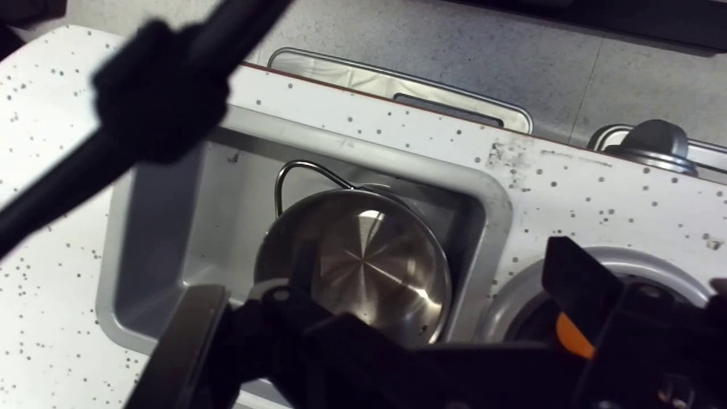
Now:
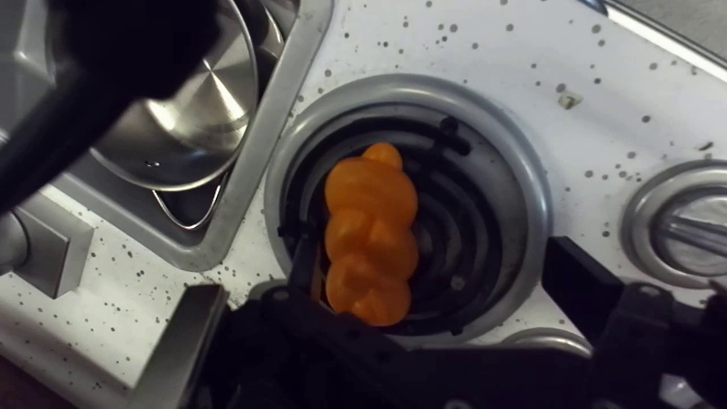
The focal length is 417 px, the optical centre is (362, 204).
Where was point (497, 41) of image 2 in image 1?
[647, 214]
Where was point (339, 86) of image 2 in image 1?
[526, 267]
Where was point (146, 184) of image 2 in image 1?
hidden
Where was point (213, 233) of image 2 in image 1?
hidden
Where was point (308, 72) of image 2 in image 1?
[498, 261]
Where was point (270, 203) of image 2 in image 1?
hidden
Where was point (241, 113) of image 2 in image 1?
[439, 302]
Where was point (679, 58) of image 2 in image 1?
out of view
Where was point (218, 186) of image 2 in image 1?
hidden
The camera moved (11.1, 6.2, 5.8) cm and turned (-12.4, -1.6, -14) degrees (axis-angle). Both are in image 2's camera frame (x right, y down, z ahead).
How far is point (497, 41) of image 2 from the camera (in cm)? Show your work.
In image 1: (647, 214)
Lens distortion: small
Corrected for the turn = (647, 214) rotated by (12.4, 1.6, 14) degrees = (664, 195)
Shift in x = 664 - 497 = 167 px
Pixels from centre = 664 - 362 = 302 px
Depth = (focal length * move right - pixels from centre * move ahead) / shift = (417 * 11.1 - 302 * 5.8) / 167 = (4628.7 - 1751.6) / 167 = 2877.1 / 167 = 17.2 cm
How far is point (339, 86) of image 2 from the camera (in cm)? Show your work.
In image 1: (526, 267)
Lens distortion: small
Corrected for the turn = (526, 267) rotated by (12.4, 1.6, 14) degrees = (527, 216)
Shift in x = 527 - 339 = 188 px
Pixels from centre = 527 - 362 = 165 px
Depth = (focal length * move right - pixels from centre * move ahead) / shift = (417 * 11.1 - 165 * 5.8) / 188 = (4628.7 - 957) / 188 = 3671.7 / 188 = 19.5 cm
